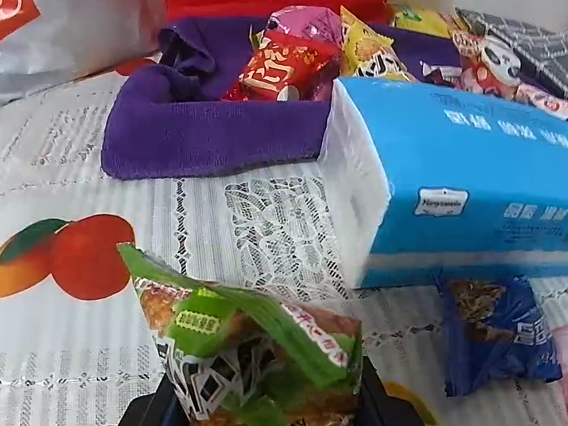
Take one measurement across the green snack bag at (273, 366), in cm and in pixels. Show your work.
Real span ≈ 4.2 cm
Opposite edges: (181, 403), (360, 332)
Span in the image = √((360 - 181)² + (403 - 332)²) = 193 px
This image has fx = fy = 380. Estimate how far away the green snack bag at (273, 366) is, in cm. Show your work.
Depth = focal length × real span / span in the image = 380 × 4.2 / 193 = 8.3 cm
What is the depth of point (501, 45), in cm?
20.8
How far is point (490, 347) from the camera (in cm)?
11.8
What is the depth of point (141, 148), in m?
0.181
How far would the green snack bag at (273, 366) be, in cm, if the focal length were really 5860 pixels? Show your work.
Depth = focal length × real span / span in the image = 5860 × 4.2 / 193 = 127.5 cm
